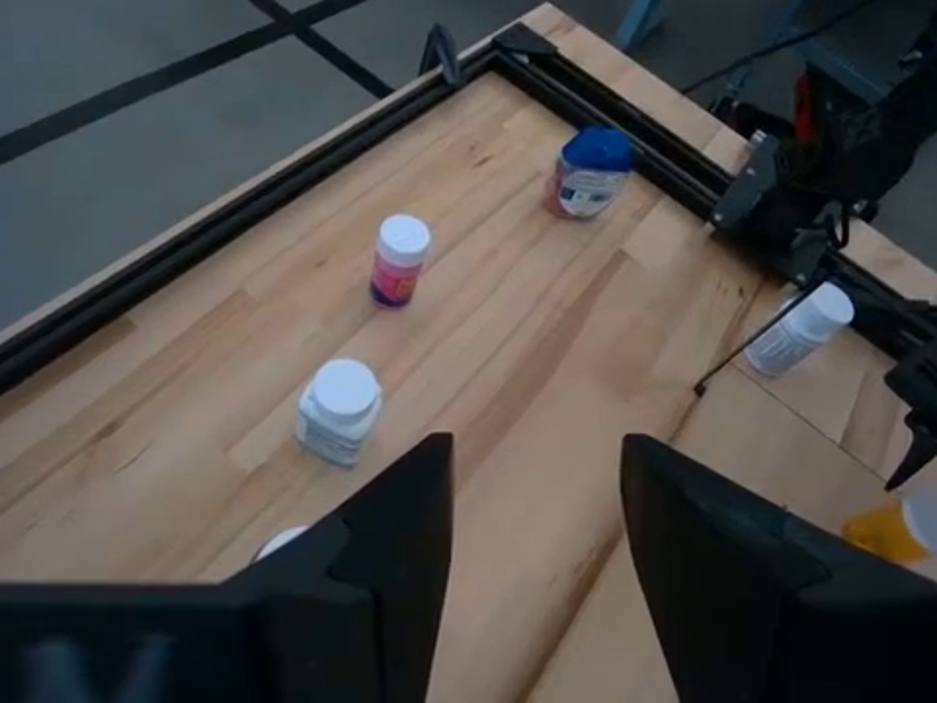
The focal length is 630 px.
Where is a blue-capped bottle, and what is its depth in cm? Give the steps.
Pixel: (596, 157)
Opposite edges: (572, 217), (609, 129)
Span in the image = √((609 − 572)² + (217 − 129)²) = 95 px
True span ≈ 9.1 cm
Depth = focal length × true span / span in the image = 630 × 9.1 / 95 = 60.3 cm
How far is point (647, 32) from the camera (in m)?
2.626
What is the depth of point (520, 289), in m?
0.583
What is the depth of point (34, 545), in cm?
37.8
